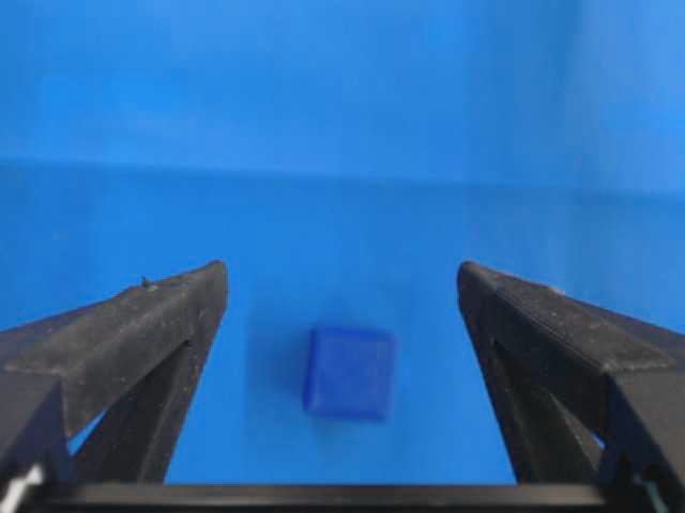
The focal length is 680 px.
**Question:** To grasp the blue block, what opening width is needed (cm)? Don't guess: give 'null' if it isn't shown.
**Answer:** 4.4

